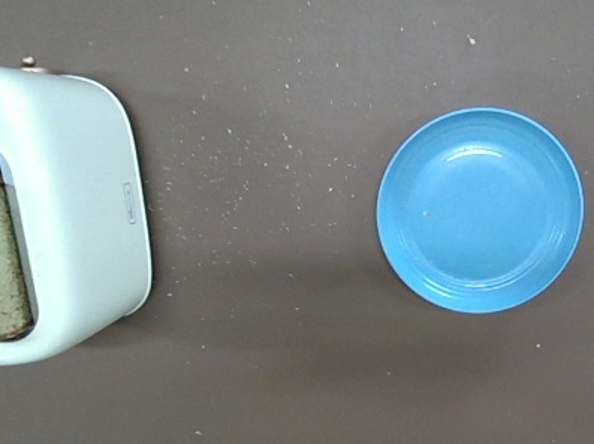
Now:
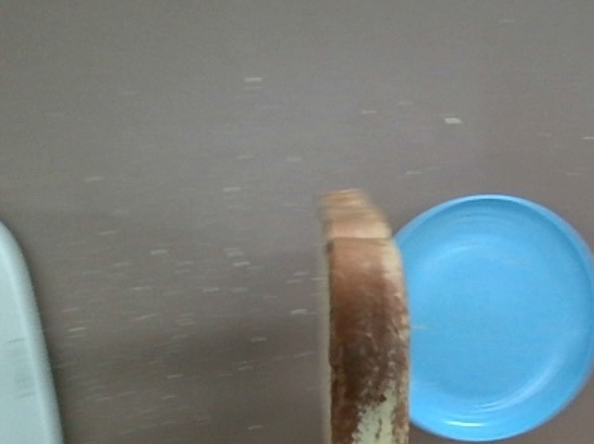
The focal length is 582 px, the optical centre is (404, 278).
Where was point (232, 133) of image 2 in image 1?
[290, 41]
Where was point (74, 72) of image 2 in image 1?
out of view
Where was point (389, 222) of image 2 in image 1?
[410, 124]
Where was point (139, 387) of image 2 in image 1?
[210, 233]
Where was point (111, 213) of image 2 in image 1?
[197, 97]
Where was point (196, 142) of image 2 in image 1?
[263, 46]
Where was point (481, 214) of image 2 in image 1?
[486, 125]
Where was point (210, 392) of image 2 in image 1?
[260, 243]
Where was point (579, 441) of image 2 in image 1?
[555, 329]
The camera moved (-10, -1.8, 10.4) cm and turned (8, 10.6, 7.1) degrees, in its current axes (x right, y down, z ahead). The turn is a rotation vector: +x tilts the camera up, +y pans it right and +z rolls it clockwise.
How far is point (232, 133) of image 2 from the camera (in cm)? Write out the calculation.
Same point in image 1: (290, 41)
Lens distortion: small
With the camera's turn undone = (290, 41) rotated by (-8, -10.6, -7.1) degrees = (156, 143)
Disparity in x = 156 - 232 = -76 px
Pixels from centre = 156 - 404 = -248 px
Depth = (focal length * move right - pixels from centre * move ahead) / disparity = (582 * (-10) - (-248) * 10.4) / (-76) = (-5820 - (-2579.2)) / (-76) = -3240.8 / (-76) = 42.6 cm
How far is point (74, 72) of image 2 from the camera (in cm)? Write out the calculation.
Same point in image 1: out of view, so can't triangulate
Depth by eye: about 40.2 cm
